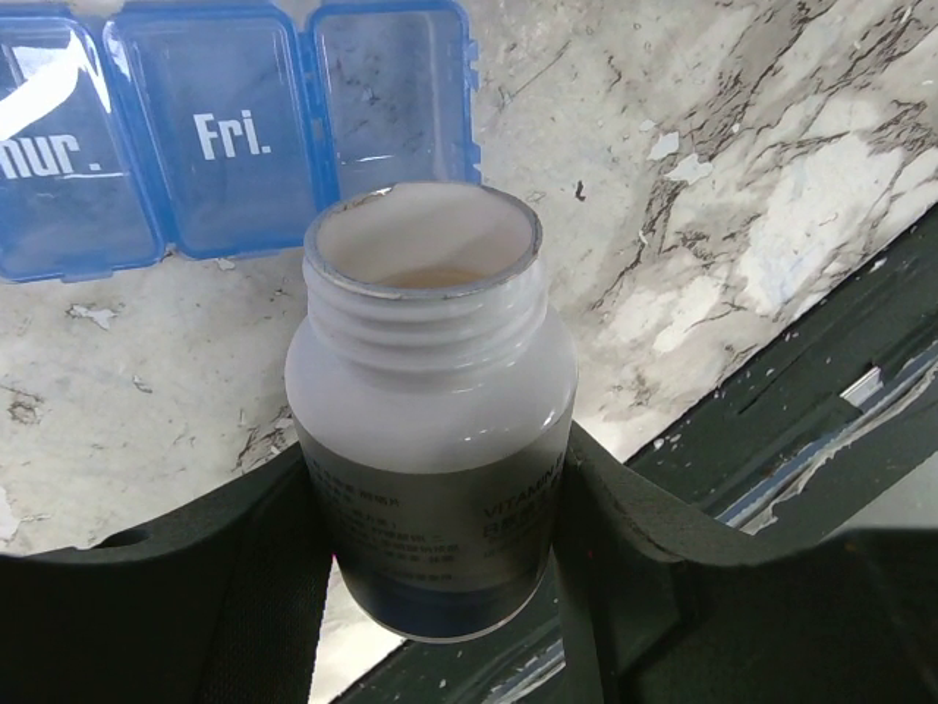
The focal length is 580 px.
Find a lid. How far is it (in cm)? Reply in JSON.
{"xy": [229, 121], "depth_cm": 9.3}
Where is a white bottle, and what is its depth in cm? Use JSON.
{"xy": [431, 360], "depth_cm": 7.9}
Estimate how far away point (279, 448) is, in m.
0.154
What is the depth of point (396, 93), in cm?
11.8
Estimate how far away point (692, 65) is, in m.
0.134
